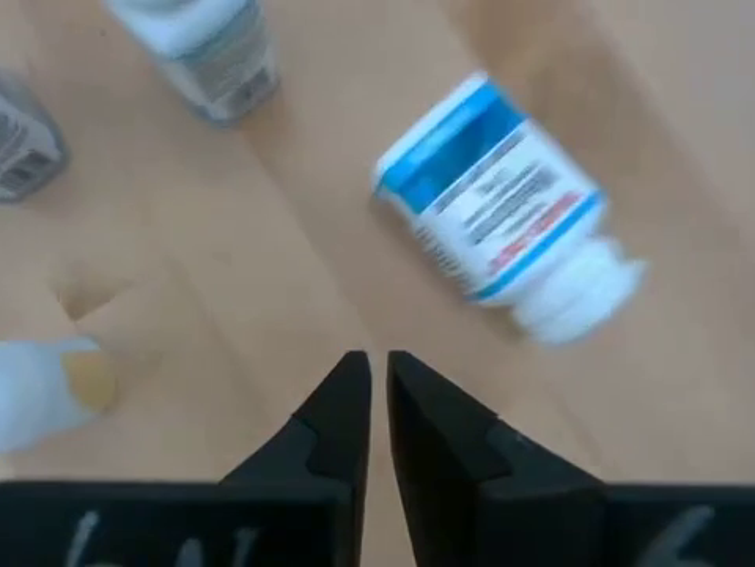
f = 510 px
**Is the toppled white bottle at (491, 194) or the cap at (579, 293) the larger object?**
the toppled white bottle

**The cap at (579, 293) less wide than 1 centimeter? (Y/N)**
N

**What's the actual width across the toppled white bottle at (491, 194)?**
5.0 centimeters

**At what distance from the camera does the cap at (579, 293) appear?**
15.3 centimeters

